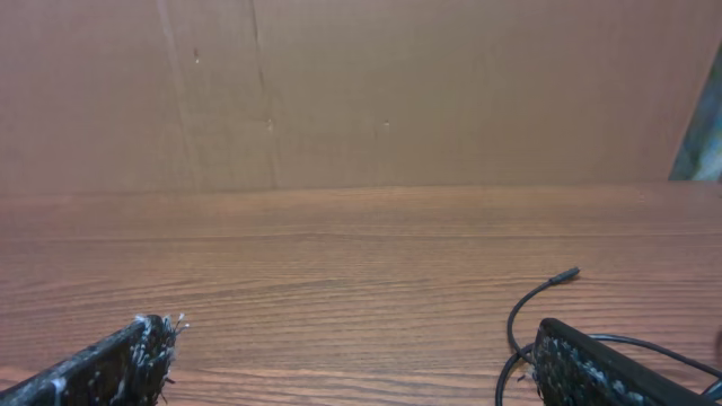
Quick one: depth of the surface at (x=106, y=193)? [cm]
67.0 cm

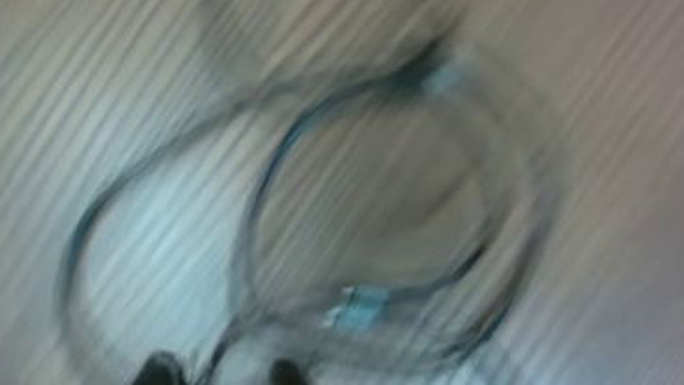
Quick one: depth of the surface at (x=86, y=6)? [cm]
33.6 cm

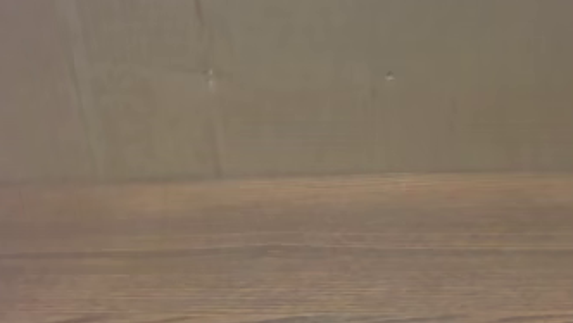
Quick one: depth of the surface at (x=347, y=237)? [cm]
50.4 cm

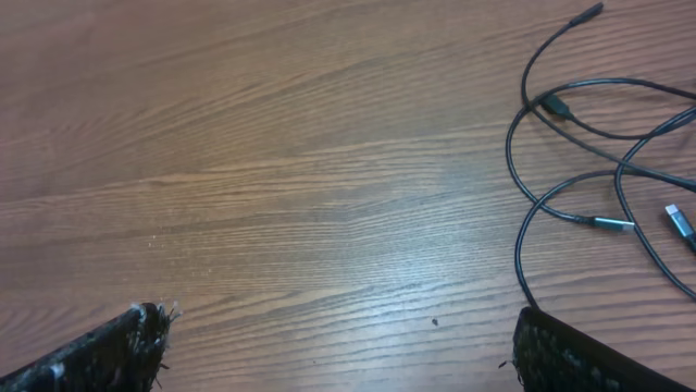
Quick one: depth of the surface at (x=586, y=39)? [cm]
38.7 cm

